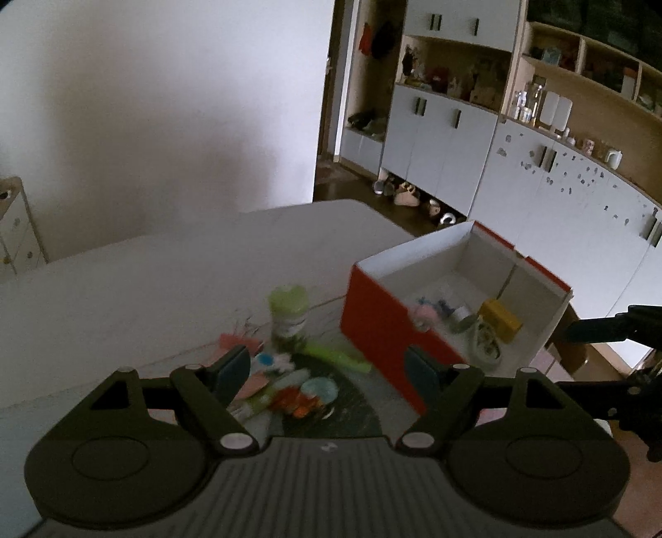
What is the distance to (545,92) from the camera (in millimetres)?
1440

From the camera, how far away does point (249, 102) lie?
3.432 feet

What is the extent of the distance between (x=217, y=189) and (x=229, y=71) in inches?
19.41

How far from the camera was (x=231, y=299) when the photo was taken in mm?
427

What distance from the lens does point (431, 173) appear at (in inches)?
87.27

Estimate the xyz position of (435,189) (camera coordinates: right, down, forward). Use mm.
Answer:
(839, -668, 2244)

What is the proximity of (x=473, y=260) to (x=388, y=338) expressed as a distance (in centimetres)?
27.4

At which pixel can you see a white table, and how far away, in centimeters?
(136, 269), 44.7 centimeters

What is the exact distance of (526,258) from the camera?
0.415 metres

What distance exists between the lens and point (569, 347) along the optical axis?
0.432m

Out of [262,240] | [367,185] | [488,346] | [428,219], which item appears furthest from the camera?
[367,185]

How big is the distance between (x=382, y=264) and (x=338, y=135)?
294.4cm

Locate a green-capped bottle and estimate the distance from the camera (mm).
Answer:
[288, 314], 323 mm

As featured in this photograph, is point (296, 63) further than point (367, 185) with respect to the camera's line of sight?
No

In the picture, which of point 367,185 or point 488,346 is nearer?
point 488,346

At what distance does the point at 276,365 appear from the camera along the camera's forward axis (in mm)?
334

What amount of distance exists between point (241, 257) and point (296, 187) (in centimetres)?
99.7

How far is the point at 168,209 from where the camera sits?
1.119 meters

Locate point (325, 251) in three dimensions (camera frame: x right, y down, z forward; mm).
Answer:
(-5, -42, 546)
